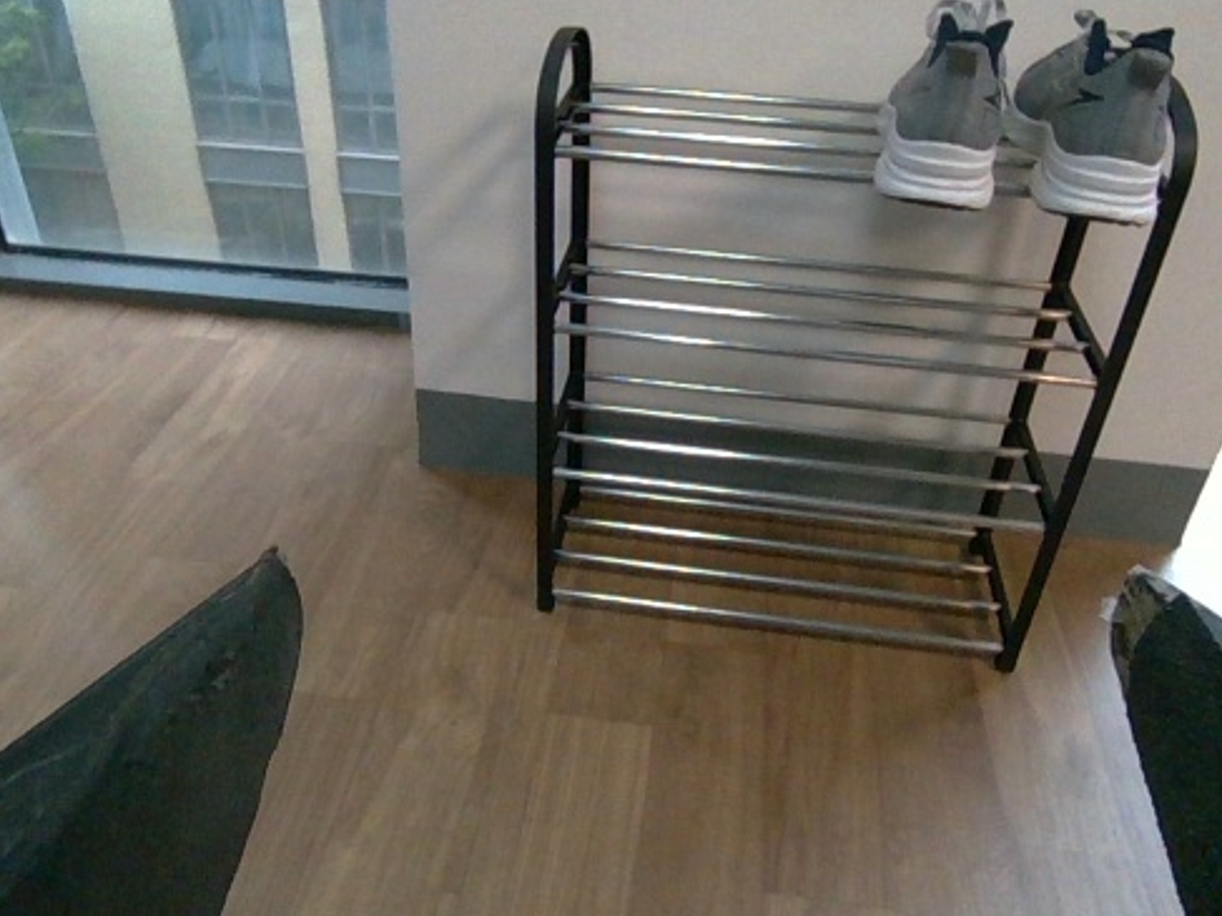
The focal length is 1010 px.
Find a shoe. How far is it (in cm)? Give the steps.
Pixel: (942, 111)
Endpoints: (889, 93), (999, 105)
Size in the image = √((999 − 889)² + (105 − 93)²) = 111 px
Real size ≈ 7.1 cm
Distance from the camera = focal length × real size ÷ size in the image = 1010 × 7.1 ÷ 111 = 64.6 cm
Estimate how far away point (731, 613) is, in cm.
94.1
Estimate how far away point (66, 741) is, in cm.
7.0
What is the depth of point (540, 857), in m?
0.744
